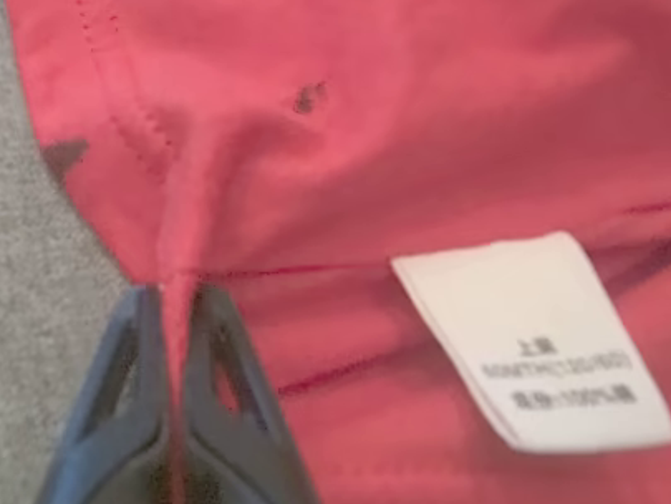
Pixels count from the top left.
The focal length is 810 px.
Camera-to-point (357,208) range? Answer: approx. 11.5 cm
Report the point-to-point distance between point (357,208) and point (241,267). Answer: approx. 1.9 cm
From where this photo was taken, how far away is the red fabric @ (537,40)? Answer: approx. 12.7 cm
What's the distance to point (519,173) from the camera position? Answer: approx. 12.7 cm
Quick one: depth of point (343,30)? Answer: approx. 12.3 cm
